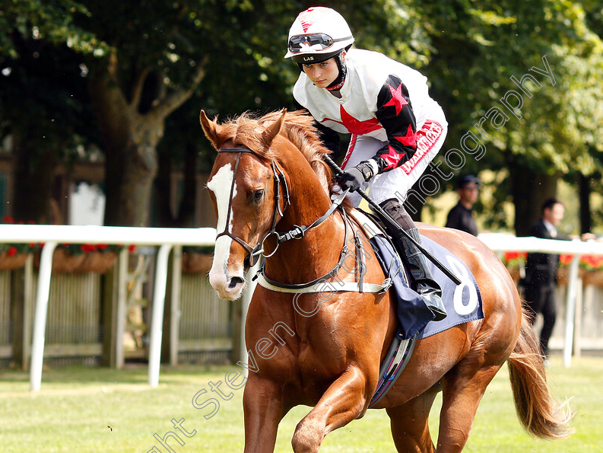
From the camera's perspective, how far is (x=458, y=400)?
8.48m

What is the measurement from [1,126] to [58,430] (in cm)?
1514

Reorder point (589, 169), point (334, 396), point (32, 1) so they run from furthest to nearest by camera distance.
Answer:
point (589, 169)
point (32, 1)
point (334, 396)

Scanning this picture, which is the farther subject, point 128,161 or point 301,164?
point 128,161

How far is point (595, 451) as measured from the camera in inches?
411

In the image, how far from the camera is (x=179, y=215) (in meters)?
31.1

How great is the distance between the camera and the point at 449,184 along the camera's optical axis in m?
36.2

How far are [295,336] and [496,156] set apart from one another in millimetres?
24052

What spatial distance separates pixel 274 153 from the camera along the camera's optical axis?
6418mm

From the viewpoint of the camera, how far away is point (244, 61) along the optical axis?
21.6 metres

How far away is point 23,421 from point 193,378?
4.44 meters

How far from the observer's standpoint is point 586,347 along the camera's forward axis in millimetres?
22789

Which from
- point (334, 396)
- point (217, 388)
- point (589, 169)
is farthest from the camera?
point (589, 169)

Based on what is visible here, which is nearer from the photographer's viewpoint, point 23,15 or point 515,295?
point 515,295

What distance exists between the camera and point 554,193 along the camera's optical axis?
3539cm

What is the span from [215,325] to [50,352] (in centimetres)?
276

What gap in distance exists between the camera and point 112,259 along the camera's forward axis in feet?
55.3

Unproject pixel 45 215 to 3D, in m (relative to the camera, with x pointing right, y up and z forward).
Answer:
(-4.17, 0.19, 26.45)

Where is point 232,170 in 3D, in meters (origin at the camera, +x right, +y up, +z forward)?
(-0.26, 0.21, 6.06)

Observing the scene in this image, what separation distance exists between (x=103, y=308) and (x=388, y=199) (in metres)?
9.51

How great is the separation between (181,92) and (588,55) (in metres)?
8.95

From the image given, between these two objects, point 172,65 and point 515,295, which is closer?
point 515,295

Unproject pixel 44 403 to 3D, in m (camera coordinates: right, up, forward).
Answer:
(-1.97, -1.36, 12.47)
